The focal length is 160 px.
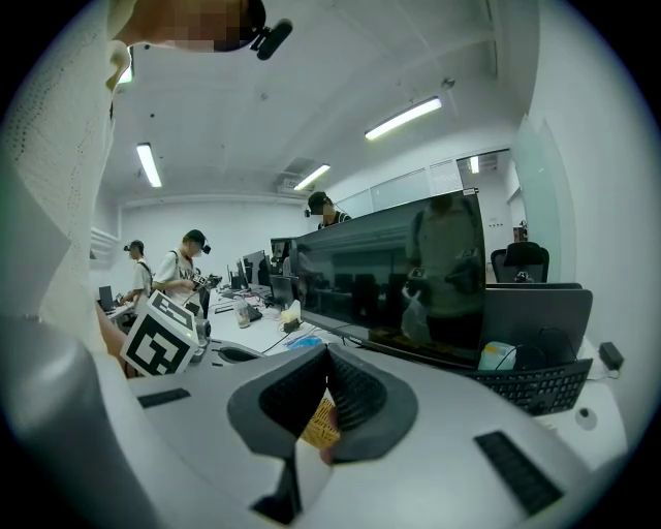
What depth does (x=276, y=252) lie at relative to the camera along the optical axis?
439.7cm

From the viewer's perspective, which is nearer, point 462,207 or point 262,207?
point 462,207

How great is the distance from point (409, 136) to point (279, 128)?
7.669 ft

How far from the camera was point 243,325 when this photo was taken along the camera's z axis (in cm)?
86.2

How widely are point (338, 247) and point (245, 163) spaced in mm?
3878

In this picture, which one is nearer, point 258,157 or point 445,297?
point 445,297

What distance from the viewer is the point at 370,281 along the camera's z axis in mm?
399

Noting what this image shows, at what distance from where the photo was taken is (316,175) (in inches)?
117.02

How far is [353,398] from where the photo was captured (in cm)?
6.7

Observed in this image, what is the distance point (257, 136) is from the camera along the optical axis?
7.382 ft

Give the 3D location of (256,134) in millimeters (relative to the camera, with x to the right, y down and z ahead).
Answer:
(-1348, -2424, 2188)

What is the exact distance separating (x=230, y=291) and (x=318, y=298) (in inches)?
83.15

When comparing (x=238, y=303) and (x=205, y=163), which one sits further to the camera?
(x=205, y=163)

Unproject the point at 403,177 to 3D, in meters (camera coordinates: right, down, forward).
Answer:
(1.319, -1.619, 2.432)

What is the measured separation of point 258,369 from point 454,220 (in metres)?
0.36

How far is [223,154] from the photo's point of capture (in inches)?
93.13

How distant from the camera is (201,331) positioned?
6.01 inches
